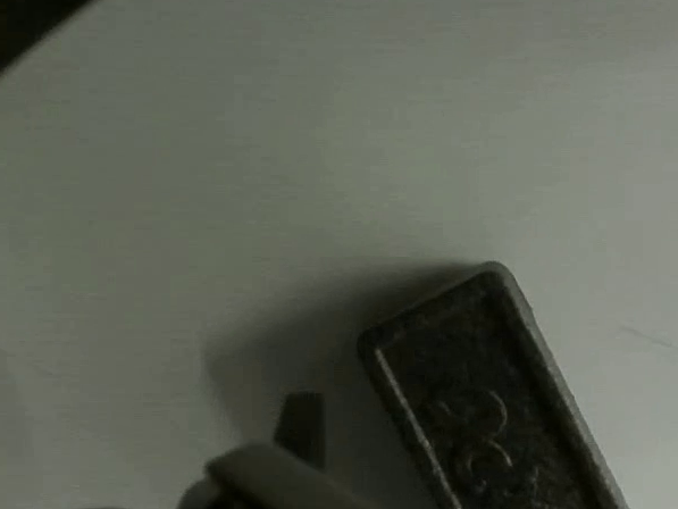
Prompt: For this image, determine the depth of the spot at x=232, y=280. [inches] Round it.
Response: The distance between the lens and the spot at x=232, y=280 is 11 inches.

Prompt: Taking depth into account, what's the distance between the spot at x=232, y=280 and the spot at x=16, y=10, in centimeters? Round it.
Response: Measured point to point, the spot at x=232, y=280 and the spot at x=16, y=10 are 96 centimeters apart.

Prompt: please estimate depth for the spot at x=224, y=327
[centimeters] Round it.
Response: Seen from the camera, the spot at x=224, y=327 lies at a depth of 28 centimeters.

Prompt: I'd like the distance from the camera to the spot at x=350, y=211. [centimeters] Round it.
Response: From the lens, the spot at x=350, y=211 is about 27 centimeters away.

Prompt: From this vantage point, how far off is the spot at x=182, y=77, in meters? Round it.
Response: The spot at x=182, y=77 lies at roughly 0.28 meters from the camera.

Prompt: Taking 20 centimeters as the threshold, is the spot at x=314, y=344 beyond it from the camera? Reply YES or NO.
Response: YES

